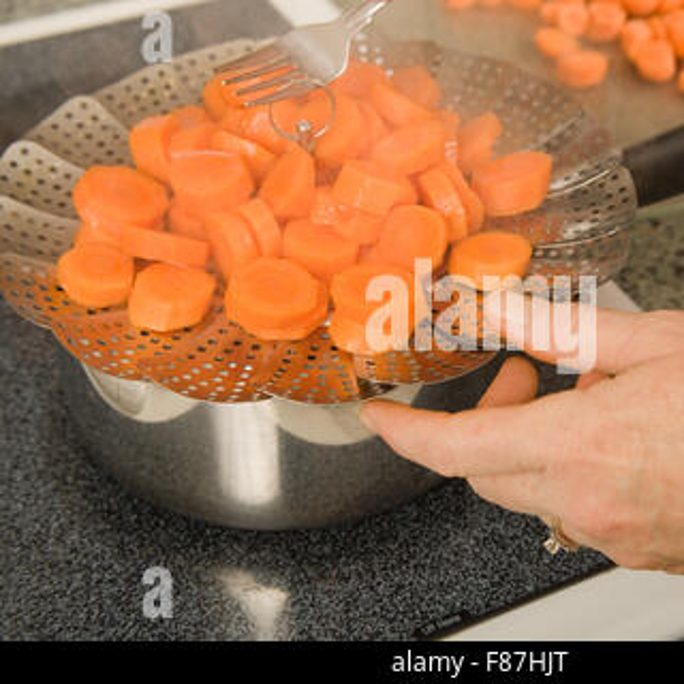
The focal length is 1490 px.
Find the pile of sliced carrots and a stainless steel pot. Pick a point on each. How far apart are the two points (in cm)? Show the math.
Pile of sliced carrots: at (298, 208), depth ~ 63.3 cm
Stainless steel pot: at (251, 449), depth ~ 60.1 cm
Offset across the image ~ 10.2 cm
Depth offset = 63.3 - 60.1 = 3.2 cm
Distance = sqrt(offset across the image**2 + depth offset**2) = sqrt(10.2**2 + 3.2**2) = 10.7 cm
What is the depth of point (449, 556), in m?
0.649
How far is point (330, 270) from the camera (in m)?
0.619
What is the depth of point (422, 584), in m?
0.637
